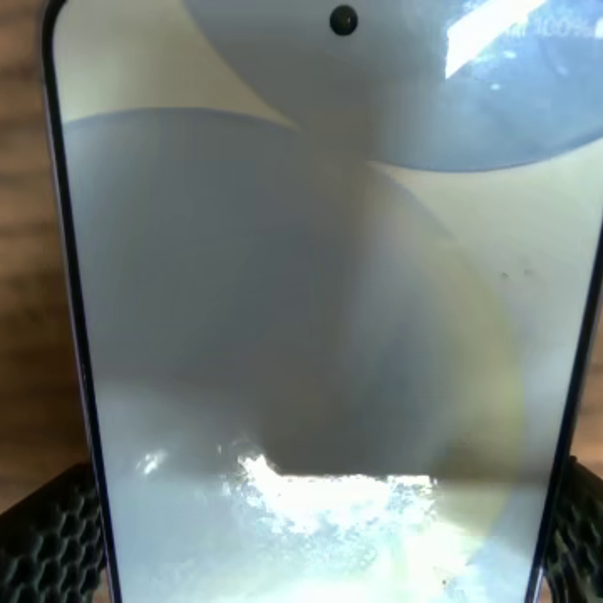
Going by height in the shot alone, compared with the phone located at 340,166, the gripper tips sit lower.
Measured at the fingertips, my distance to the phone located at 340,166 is 2.3in.
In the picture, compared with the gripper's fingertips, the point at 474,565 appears lower.
